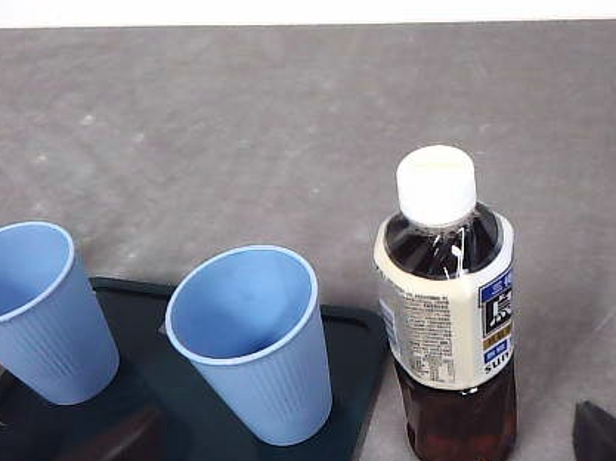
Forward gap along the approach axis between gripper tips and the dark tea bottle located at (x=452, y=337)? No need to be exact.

0.15 m more.

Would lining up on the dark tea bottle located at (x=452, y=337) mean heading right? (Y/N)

Y

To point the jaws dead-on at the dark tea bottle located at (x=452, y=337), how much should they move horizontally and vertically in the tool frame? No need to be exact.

It's 0.04 m to the right and 0.06 m down in the gripper's frame.

